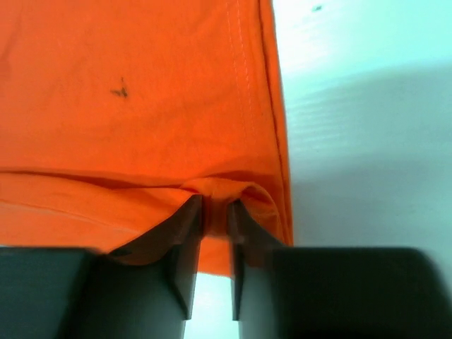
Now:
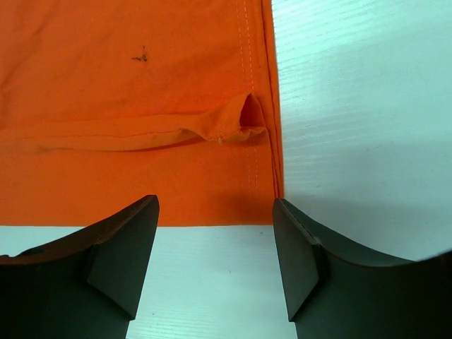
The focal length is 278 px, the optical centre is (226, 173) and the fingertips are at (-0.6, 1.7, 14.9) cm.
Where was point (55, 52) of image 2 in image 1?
[26, 80]
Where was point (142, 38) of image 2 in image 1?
[119, 69]
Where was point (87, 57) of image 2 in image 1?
[61, 87]
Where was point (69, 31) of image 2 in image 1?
[37, 57]
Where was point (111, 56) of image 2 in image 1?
[88, 88]
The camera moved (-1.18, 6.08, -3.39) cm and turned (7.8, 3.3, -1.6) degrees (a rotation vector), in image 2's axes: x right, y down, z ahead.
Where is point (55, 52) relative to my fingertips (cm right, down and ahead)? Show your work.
Same point in image 1: (26, 80)
Lens distortion: small
Without the rotation = (26, 80) rotated by (-7.8, -3.3, 1.6) degrees = (11, 112)
Parallax in y = 112 - 52 = 60 px
Pixels from centre = 112 - 173 = -61 px
Depth = (focal length × move down - pixels from centre × move ahead) / parallax = (278 × 6.08 - (-61) × (-3.39)) / 60 = (1690.24 - 206.79) / 60 = 1483.45 / 60 = 24.7 cm
Right of the camera ≈ -15.4 cm
Down from the camera ≈ -10.9 cm
From the fingertips = (right, down, depth) - fingertips = (-15.4, -10.9, 24.7) - (-0.6, 1.7, 14.9) = (-14.8, -12.6, 9.8) cm
Between the fingers? no
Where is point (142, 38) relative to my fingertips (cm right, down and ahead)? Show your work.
Same point in image 1: (119, 69)
Lens distortion: small
Without the rotation = (119, 69) rotated by (-7.8, -3.3, 1.6) degrees = (107, 105)
Parallax in y = 105 - 38 = 67 px
Pixels from centre = 105 - 173 = -68 px
Depth = (focal length × move down - pixels from centre × move ahead) / parallax = (278 × 6.08 - (-68) × (-3.39)) / 67 = (1690.24 - 230.52) / 67 = 1459.72 / 67 = 21.8 cm
Right of the camera ≈ -6.7 cm
Down from the camera ≈ -10.7 cm
From the fingertips = (right, down, depth) - fingertips = (-6.7, -10.7, 21.8) - (-0.6, 1.7, 14.9) = (-6.1, -12.4, 6.9) cm
Between the fingers? no
